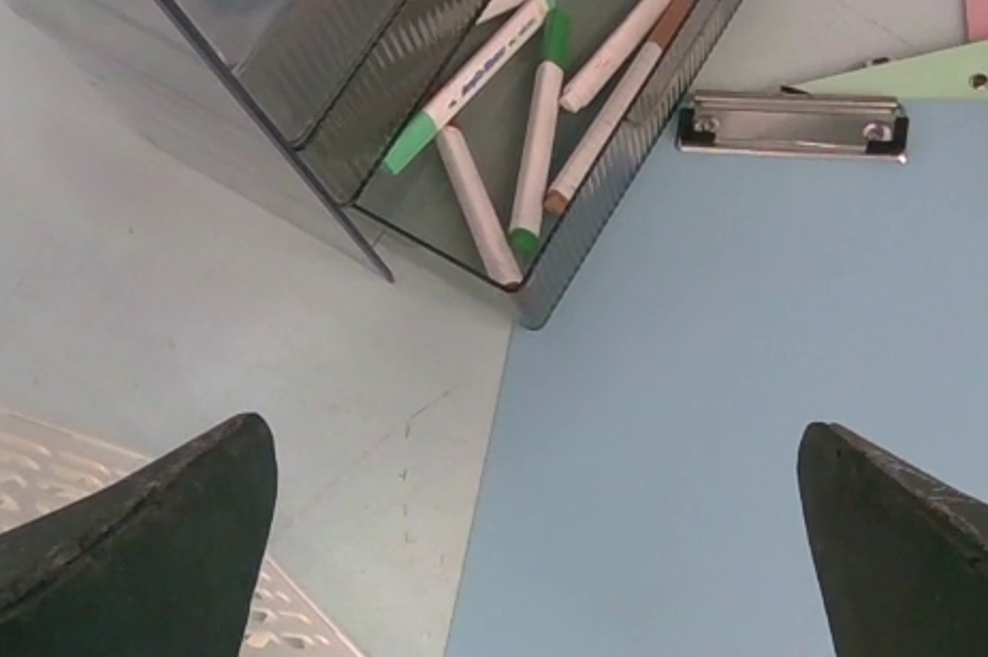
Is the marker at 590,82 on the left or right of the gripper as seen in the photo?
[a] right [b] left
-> a
